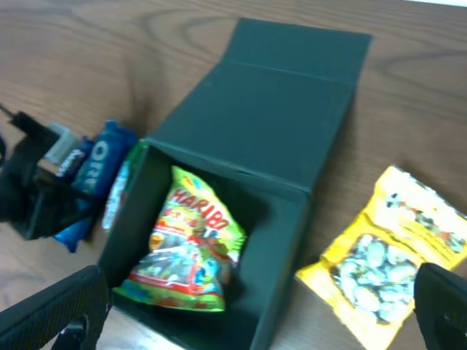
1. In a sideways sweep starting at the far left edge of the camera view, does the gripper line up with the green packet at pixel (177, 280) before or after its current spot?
before
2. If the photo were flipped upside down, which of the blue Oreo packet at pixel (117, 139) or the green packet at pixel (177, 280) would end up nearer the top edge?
the green packet
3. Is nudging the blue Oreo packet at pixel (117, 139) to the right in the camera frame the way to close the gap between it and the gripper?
yes
